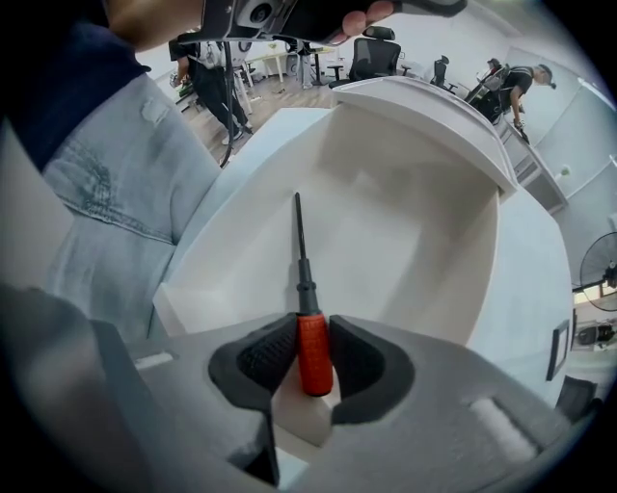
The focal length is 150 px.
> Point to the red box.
not in the image
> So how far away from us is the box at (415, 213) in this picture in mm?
128mm
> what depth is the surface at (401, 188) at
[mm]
139mm
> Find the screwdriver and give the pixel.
(313, 349)
